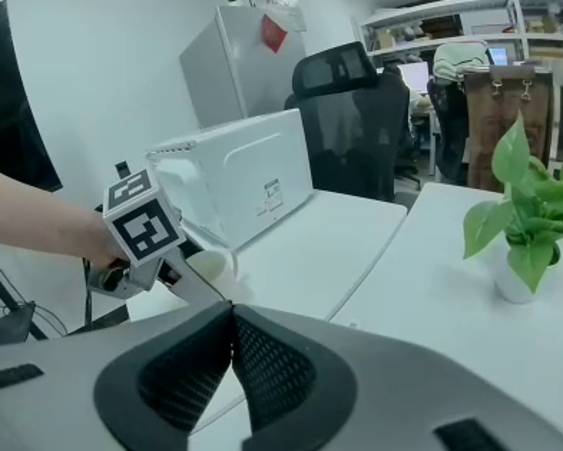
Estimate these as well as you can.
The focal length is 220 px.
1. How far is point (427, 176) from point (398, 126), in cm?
Roughly 175.6 cm in a straight line.
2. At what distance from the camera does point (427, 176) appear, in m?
Somewhere near 2.061 m.
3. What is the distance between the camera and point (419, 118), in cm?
Roughly 186.3 cm from the viewpoint.
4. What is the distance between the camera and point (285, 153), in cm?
Approximately 49.7 cm.
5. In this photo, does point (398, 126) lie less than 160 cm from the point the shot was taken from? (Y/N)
Y
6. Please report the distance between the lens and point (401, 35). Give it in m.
Its depth is about 2.337 m.
